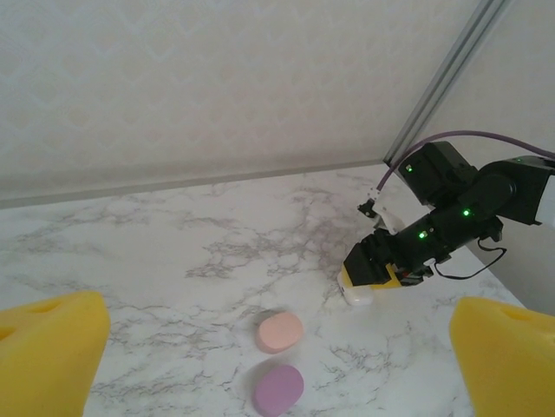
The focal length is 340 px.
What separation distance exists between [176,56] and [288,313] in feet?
1.189

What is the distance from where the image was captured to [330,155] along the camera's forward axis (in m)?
0.781

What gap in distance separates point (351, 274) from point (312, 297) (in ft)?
0.224

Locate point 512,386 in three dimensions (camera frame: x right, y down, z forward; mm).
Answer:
(52, 39, 74)

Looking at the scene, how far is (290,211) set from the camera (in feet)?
2.016

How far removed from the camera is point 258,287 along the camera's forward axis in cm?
48.1

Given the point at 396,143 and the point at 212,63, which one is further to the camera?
the point at 396,143

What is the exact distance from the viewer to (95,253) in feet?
1.459

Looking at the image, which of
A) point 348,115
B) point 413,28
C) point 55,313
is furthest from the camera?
point 348,115

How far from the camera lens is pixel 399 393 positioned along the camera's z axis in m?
0.430

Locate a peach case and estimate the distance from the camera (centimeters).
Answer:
[279, 332], 41.4 centimeters

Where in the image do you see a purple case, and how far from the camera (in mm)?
(278, 389), 365 mm

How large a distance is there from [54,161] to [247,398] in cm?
40.4

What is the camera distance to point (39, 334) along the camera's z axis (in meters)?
0.066

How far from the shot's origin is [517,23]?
0.630m

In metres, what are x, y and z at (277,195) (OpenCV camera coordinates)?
(0.006, -0.023, 0.636)

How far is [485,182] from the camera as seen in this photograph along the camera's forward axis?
35.9 cm

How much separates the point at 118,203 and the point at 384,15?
519mm

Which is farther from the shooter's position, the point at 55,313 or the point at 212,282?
the point at 212,282
